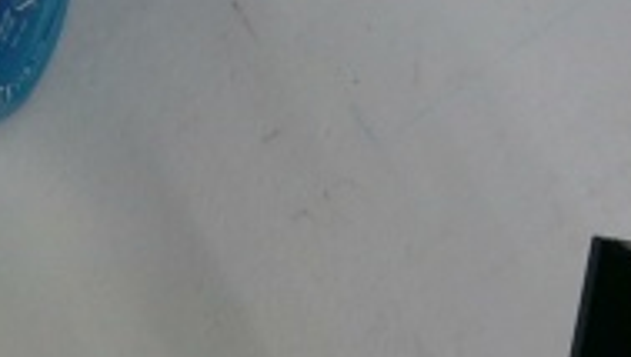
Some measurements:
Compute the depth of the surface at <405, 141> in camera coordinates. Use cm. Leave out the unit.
25.2
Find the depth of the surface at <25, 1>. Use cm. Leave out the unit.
18.1
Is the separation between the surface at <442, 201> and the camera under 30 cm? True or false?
True
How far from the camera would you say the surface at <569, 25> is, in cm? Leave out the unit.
26.9
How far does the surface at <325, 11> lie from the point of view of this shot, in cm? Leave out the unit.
25.1
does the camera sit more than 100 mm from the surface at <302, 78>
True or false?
True
